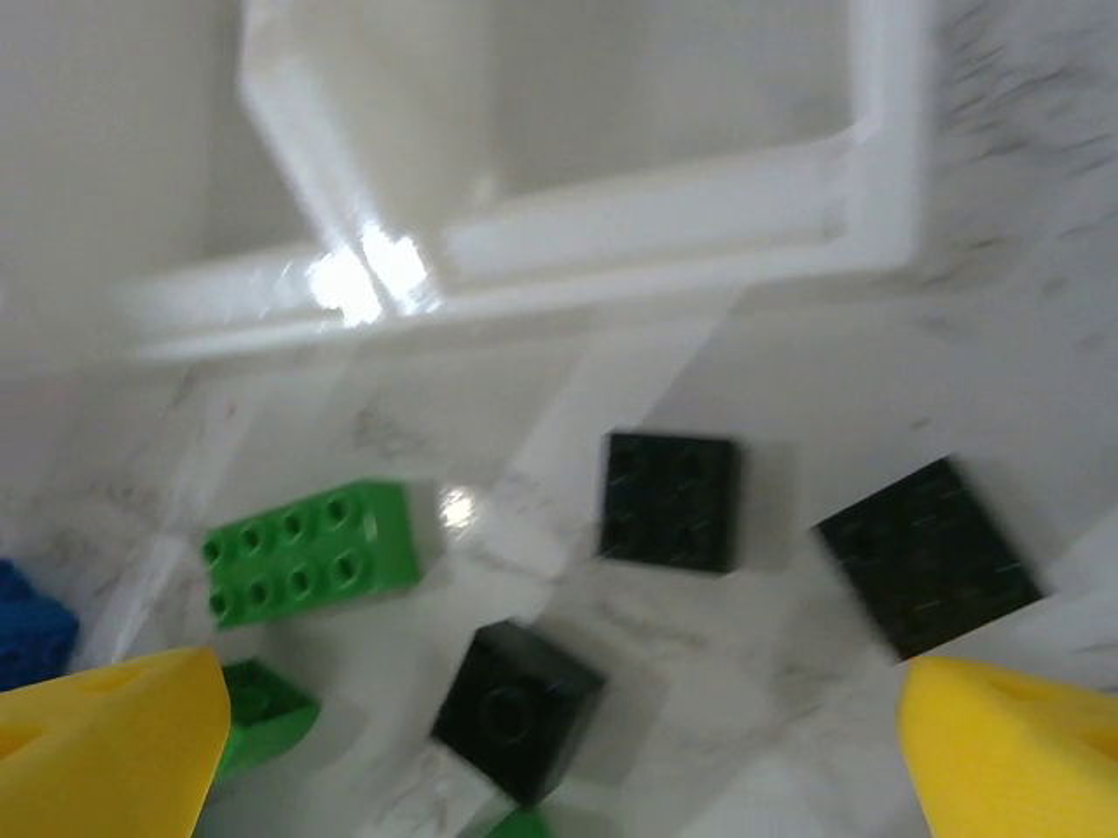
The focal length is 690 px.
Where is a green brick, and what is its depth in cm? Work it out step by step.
Location: (311, 550)
Edge pixels: (209, 576), (411, 527)
Apparent size = sqrt((411 - 209)^2 + (576 - 527)^2) = 208 px
Physical size: about 6.4 cm
Depth = focal length * physical size / apparent size = 690 * 6.4 / 208 = 21.2 cm
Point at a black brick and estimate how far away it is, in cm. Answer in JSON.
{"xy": [516, 707], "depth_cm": 16.3}
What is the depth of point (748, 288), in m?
0.177
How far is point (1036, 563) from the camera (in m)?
0.146
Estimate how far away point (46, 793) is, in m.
0.063
